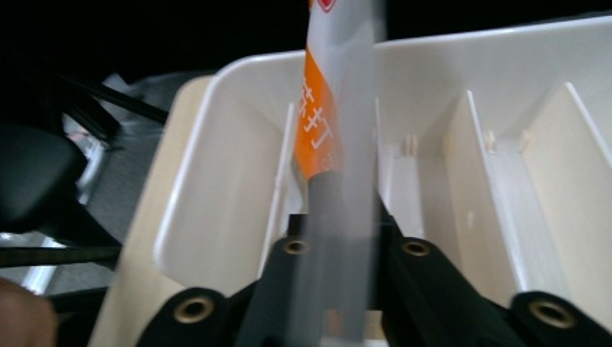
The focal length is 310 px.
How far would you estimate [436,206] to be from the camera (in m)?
0.211

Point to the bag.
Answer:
(335, 136)

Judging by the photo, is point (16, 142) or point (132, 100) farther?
point (132, 100)

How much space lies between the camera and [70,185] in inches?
10.15

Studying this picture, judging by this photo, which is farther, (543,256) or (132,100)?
(132,100)

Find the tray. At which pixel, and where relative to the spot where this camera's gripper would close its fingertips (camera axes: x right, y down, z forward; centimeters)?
(217,180), offset (-5.7, -0.3, 6.0)

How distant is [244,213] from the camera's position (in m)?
0.197

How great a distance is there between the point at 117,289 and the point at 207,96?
6.26 inches

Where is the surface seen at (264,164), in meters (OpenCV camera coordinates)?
(-0.029, -0.007, 0.225)

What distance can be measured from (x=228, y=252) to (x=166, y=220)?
0.051m

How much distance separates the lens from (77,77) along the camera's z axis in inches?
43.06

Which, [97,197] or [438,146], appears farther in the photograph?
[97,197]

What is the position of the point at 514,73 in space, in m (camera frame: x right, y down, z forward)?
(0.116, -0.056, 0.173)

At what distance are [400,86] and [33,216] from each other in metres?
0.283

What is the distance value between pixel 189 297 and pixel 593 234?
0.198 metres

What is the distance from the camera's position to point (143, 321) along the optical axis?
210 mm

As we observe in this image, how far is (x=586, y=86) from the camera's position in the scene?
0.175 metres

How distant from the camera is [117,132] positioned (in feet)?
4.260

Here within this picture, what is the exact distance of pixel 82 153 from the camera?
270 mm
